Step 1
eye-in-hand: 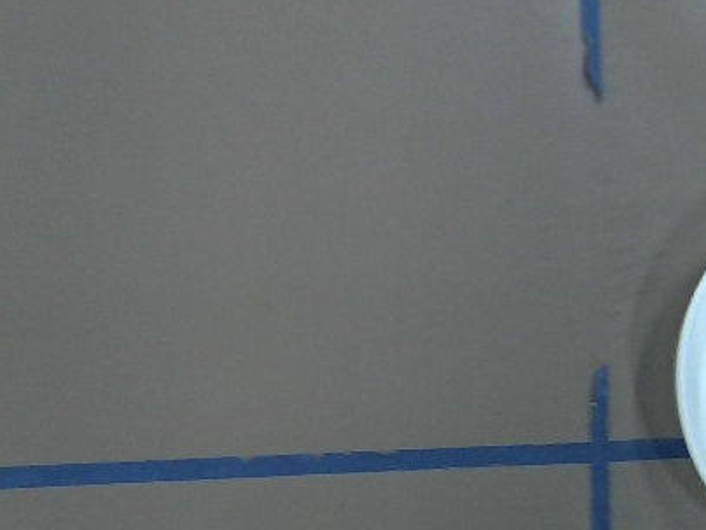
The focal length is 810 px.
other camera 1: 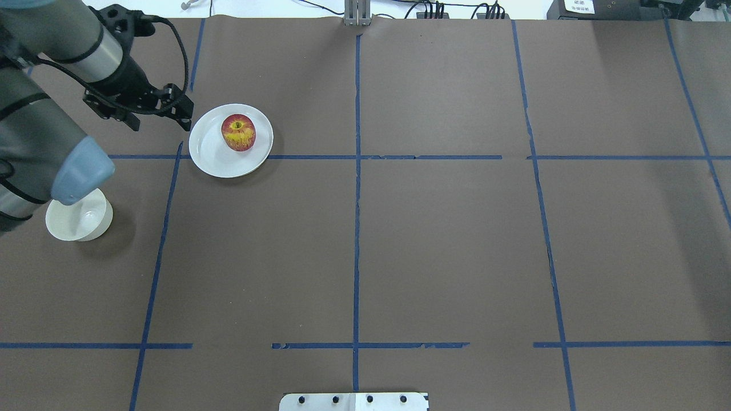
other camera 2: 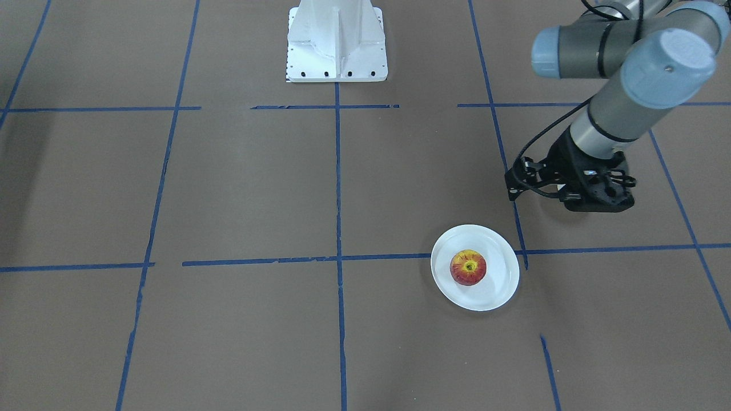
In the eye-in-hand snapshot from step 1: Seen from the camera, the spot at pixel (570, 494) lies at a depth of 354 mm.
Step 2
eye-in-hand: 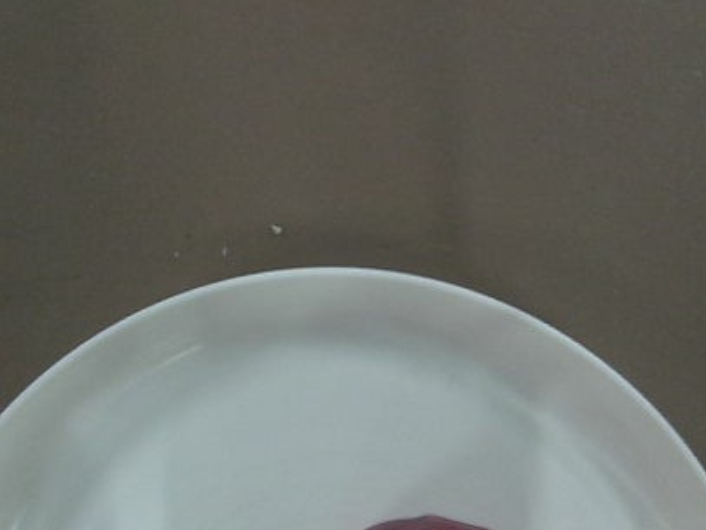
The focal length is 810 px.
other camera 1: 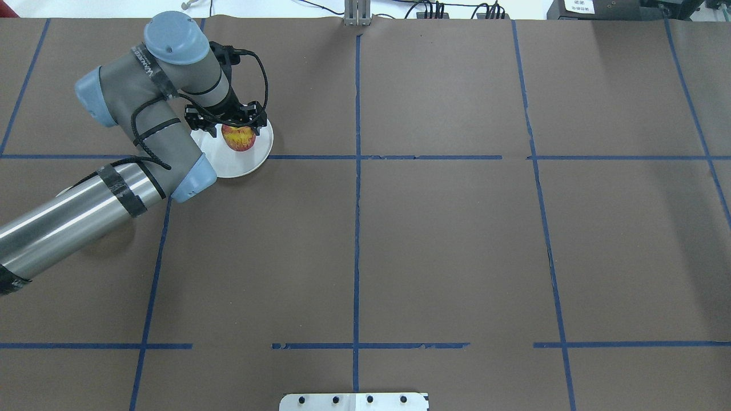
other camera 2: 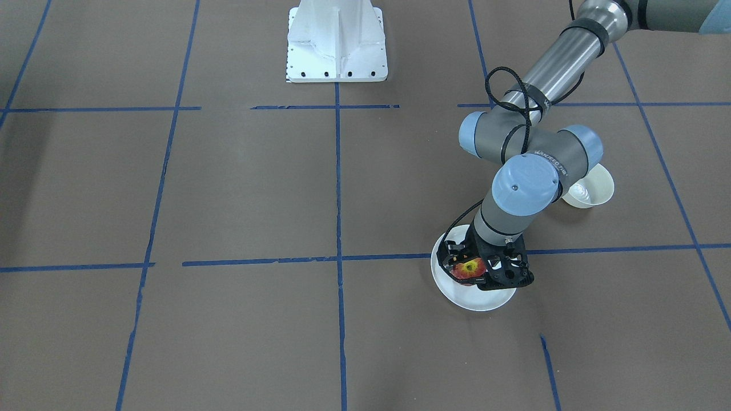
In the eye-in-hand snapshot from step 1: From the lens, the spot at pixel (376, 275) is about 356 mm away.
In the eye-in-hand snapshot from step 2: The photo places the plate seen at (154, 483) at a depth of 180 mm.
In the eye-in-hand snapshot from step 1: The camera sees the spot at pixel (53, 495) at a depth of 344 mm.
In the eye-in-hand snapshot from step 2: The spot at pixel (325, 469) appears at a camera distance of 180 mm.
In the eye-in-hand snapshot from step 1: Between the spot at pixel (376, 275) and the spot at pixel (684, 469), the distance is 164 mm.
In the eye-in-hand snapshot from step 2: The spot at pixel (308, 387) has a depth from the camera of 181 mm.
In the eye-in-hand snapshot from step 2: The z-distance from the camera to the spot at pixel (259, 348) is 181 mm.
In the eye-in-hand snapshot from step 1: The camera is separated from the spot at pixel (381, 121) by 362 mm.
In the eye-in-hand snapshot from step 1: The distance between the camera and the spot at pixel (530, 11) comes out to 368 mm.
